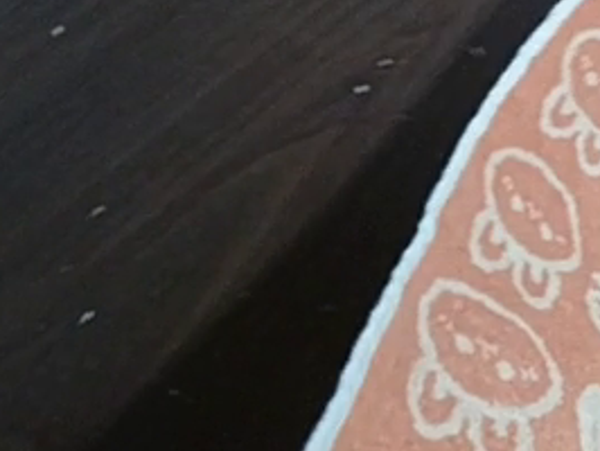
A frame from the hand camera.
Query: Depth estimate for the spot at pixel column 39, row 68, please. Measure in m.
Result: 0.341 m
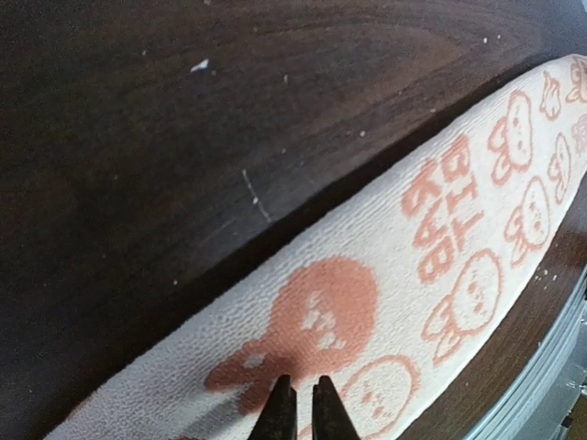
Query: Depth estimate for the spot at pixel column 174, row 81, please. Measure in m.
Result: 0.077 m
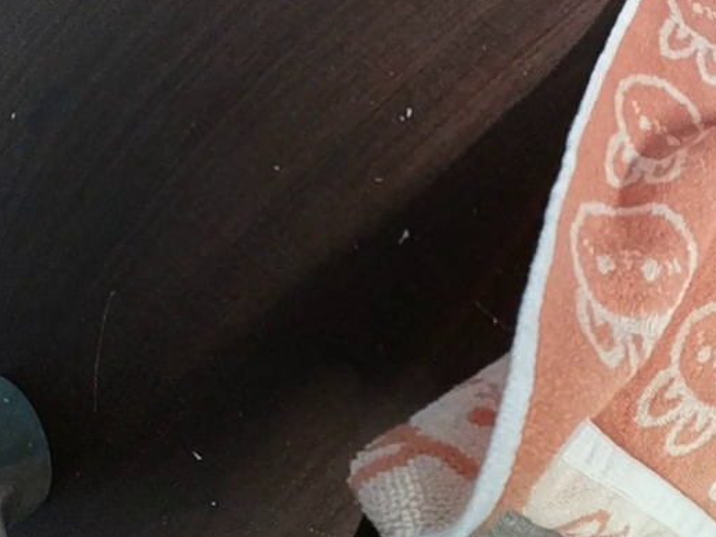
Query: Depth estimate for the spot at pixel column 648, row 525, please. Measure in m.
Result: 0.137 m
